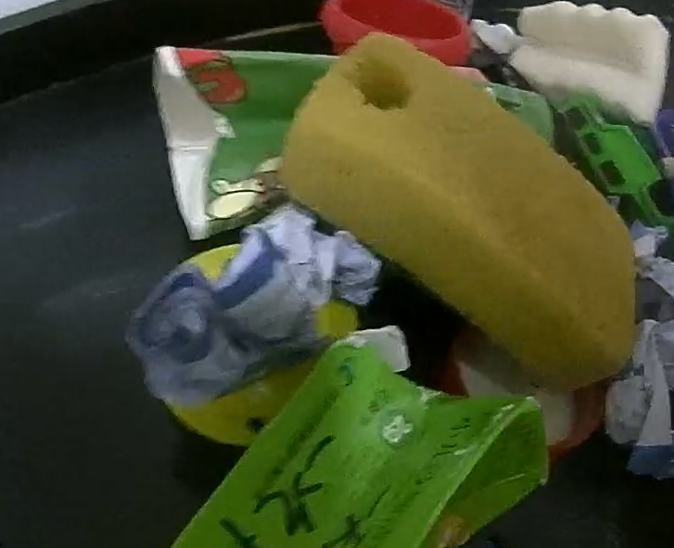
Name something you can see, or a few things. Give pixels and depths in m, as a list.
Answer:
- red cap (393, 19): 0.262 m
- yellow sponge (458, 228): 0.138 m

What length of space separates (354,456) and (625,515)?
0.108m

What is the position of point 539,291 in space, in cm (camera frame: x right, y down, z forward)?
(5.2, 0.3, 14.0)

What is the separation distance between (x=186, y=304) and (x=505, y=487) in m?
0.087

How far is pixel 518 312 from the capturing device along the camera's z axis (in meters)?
0.141

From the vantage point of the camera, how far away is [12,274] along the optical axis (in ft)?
0.597

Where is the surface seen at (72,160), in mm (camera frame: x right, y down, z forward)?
(-110, -53, 224)

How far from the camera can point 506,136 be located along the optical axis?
15.8 centimetres

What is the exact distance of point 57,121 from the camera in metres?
0.242

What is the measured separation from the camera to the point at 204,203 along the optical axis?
0.186 m

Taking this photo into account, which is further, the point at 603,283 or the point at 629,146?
the point at 629,146

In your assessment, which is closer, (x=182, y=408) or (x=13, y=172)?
(x=182, y=408)

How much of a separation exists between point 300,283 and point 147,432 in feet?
0.211

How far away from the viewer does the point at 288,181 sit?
14.1 cm

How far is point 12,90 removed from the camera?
23.3cm

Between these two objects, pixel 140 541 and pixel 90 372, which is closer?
pixel 140 541

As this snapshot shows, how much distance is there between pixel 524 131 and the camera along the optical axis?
6.39 inches

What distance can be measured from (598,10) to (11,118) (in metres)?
0.287
